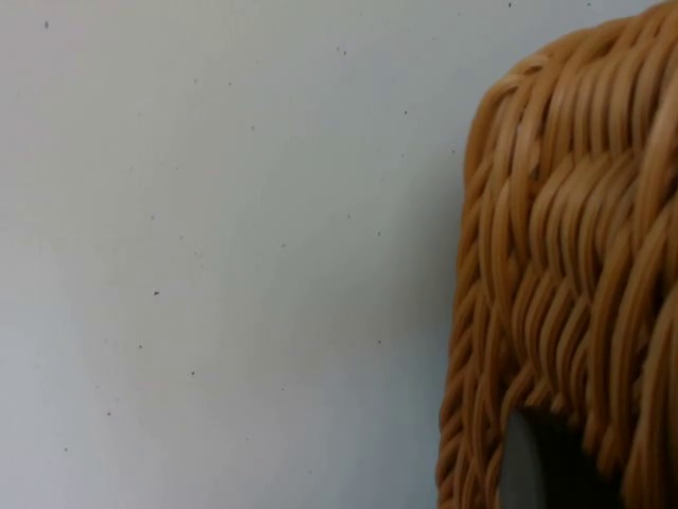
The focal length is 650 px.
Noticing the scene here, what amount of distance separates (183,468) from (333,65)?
12.7cm

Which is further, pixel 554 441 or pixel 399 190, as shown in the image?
pixel 399 190

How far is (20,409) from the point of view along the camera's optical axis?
0.530 feet

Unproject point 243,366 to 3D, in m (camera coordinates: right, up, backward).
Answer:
(-0.030, -0.030, -0.196)

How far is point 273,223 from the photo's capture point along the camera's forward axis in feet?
0.634

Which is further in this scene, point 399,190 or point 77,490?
point 399,190

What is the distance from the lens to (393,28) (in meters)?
0.204

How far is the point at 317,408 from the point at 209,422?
0.126 ft

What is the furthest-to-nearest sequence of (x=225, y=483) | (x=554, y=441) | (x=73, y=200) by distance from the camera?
(x=225, y=483)
(x=73, y=200)
(x=554, y=441)

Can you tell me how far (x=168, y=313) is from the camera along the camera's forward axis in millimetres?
179

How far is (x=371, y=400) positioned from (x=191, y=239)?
87 millimetres

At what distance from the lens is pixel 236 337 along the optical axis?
193mm

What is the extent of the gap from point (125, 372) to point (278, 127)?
0.080 meters

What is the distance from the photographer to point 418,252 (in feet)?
0.734

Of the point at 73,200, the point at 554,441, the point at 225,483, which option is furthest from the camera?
the point at 225,483

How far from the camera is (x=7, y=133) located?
0.149 meters

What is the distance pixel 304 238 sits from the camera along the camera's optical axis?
0.201 meters

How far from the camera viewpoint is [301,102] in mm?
191

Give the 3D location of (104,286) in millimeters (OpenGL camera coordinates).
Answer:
(-61, -5, -168)

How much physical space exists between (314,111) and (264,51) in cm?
2.3

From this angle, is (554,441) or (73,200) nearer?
(554,441)

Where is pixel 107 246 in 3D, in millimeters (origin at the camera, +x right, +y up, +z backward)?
(-60, 5, -166)
